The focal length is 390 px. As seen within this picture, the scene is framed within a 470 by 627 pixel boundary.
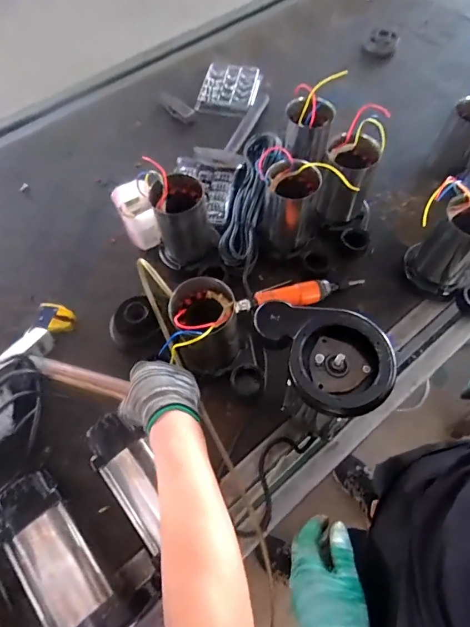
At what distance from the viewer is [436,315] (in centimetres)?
69.2

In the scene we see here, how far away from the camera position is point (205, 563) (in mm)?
316

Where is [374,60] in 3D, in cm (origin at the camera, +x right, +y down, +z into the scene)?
(37.9, -68.7, 105.1)

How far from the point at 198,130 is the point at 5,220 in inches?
18.95

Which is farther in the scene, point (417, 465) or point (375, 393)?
point (417, 465)

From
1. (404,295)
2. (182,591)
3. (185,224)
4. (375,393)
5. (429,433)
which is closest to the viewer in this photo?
(182,591)

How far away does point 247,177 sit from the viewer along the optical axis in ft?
2.663

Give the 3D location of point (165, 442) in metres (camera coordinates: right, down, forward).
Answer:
(-0.070, 0.130, 0.392)

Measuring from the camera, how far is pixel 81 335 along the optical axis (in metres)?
0.706

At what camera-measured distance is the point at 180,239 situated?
0.668 m

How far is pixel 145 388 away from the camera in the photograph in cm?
44.1

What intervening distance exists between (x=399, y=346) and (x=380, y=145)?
0.361 m

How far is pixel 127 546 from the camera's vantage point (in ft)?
1.821

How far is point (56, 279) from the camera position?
755 millimetres

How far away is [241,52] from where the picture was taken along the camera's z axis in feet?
3.678

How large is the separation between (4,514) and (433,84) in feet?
4.577

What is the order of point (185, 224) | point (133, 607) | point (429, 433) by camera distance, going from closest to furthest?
point (133, 607) < point (185, 224) < point (429, 433)

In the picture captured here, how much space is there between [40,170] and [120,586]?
807mm

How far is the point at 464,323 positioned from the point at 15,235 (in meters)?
0.885

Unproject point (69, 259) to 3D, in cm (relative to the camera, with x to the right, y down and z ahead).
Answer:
(-32.9, -10.7, 76.9)

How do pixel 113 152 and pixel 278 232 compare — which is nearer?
pixel 278 232

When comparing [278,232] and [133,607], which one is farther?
[278,232]

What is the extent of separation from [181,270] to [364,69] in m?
0.823
